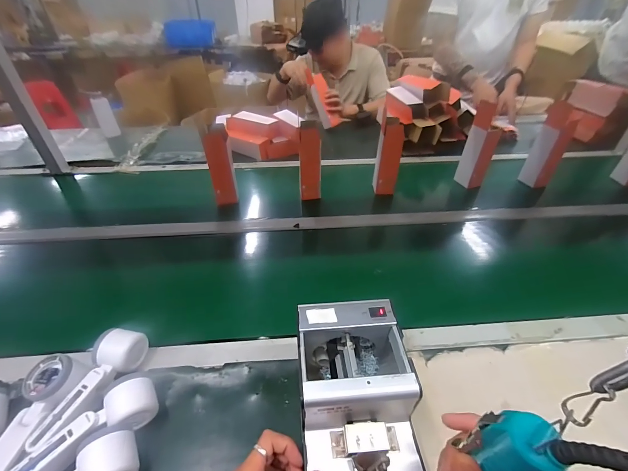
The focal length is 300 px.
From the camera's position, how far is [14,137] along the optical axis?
1151 mm

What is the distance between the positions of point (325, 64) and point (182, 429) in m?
1.388

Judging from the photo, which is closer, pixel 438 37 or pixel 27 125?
pixel 27 125

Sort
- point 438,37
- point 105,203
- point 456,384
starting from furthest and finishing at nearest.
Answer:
1. point 438,37
2. point 105,203
3. point 456,384

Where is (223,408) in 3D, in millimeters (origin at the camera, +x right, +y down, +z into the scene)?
(-131, 248, 431)

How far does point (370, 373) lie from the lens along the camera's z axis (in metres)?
0.406

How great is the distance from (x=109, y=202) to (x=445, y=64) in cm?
148.9

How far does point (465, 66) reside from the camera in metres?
1.217

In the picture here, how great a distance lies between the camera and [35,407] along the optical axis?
0.388 m

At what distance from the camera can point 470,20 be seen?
1.171 m

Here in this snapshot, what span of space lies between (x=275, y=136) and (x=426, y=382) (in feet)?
2.883

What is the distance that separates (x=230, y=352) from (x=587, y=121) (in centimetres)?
153.3

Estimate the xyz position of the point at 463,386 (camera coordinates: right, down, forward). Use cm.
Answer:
(22.6, 22.8, 45.3)

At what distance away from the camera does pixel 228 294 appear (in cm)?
142.2

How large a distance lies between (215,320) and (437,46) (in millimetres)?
1564

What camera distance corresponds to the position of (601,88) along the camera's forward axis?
3.671 feet

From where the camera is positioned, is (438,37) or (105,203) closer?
(105,203)

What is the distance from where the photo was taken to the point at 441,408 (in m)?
0.433

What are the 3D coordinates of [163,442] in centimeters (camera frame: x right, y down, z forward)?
(-20.0, 27.4, 39.6)

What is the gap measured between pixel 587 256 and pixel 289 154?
4.381 feet

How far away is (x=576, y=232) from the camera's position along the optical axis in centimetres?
127.4

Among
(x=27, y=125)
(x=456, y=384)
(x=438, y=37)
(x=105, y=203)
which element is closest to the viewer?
(x=456, y=384)
